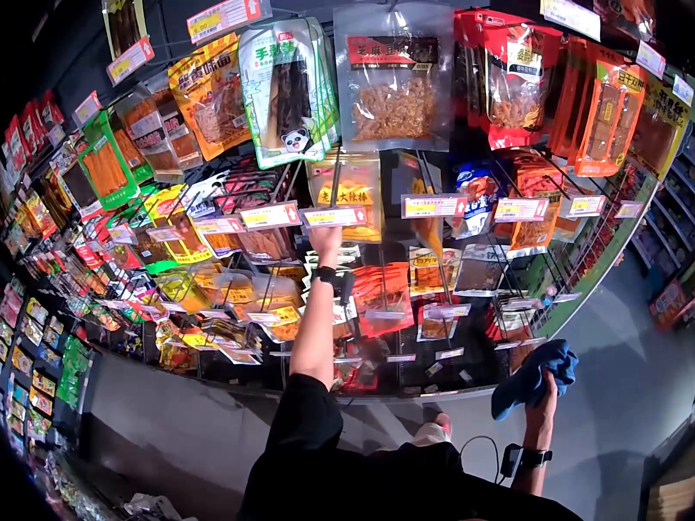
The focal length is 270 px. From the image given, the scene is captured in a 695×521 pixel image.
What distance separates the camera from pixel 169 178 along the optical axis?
20.84 inches

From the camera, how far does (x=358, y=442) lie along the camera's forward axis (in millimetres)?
1402

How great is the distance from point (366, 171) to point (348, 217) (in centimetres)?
23.0

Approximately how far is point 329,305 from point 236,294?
495 mm

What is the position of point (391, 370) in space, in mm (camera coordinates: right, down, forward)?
(227, 593, 1335)

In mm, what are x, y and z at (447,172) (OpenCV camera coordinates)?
(224, -200, 551)

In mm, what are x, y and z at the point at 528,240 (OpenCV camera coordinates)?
(449, -48, 553)

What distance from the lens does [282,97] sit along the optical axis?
1.213 ft

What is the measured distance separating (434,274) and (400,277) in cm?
18.9

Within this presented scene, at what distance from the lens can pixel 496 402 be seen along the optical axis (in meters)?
0.469

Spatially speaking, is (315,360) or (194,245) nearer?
(315,360)

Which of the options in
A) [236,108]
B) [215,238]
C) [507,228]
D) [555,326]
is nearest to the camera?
[236,108]

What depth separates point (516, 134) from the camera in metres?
0.367

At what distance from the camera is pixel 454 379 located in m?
1.307

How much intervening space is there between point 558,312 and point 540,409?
65.8cm

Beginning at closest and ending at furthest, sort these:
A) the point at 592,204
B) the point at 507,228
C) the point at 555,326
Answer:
the point at 592,204 → the point at 507,228 → the point at 555,326

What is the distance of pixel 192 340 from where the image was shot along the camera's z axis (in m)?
1.141

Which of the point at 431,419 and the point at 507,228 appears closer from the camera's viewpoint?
the point at 507,228

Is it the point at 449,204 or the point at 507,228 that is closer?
the point at 449,204

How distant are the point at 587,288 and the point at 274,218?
922 mm

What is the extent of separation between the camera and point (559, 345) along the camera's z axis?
389mm

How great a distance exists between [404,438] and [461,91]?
159.7 centimetres

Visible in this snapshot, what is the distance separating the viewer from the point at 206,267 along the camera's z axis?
887mm
